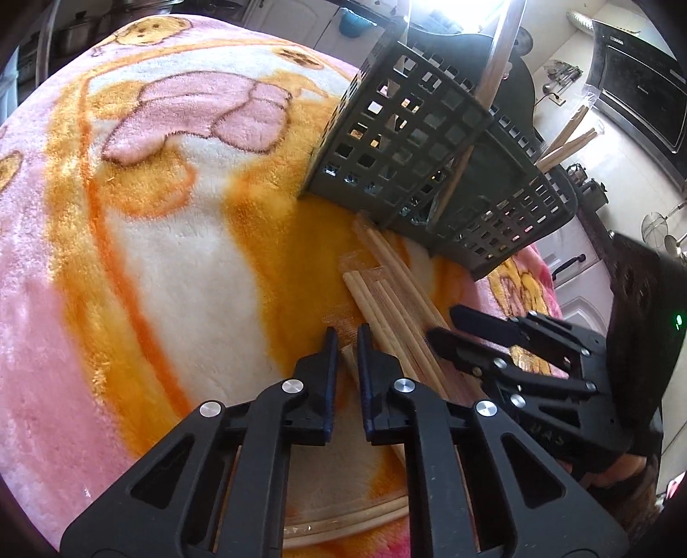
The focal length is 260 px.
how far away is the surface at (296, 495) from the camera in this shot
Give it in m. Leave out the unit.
0.077
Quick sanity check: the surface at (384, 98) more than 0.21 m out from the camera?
Nope.
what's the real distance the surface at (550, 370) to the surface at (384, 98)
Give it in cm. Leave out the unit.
34.3
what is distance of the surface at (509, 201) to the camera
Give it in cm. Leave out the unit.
14.7
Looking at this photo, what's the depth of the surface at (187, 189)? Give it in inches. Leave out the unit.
4.6
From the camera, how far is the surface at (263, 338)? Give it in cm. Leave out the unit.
10.5
